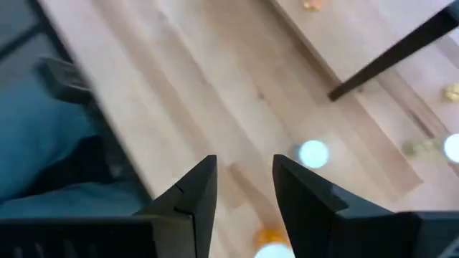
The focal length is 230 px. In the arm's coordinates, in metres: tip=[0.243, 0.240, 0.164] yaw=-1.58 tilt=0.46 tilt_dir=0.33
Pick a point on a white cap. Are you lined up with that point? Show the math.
White cap: pixel (312, 153)
Spot straight below the gripper: (259, 152)
Error right in the picture ≈ 0.051 m
Error up in the picture ≈ 0.001 m
Picture right, in the arm's axes = (cos(yaw), sin(yaw)) = (cos(-1.58), sin(-1.58)) = (-0.009, -1.000)
Picture up, in the arm's axes = (-sin(yaw), cos(yaw)) = (1.000, -0.009)
Move = error right × picture right + error up × picture up = 0.051 × (-0.009, -1.000) + 0.001 × (1.000, -0.009) = (0.001, -0.051) m
Goal = tip + move = (0.243, 0.240) + (0.001, -0.051) = (0.244, 0.189) m
Distance to move = √(0.001² + (-0.051)²) = 0.051 m
Lined up (within 0.02 m)? 0.051 ≥ 0.02, so no
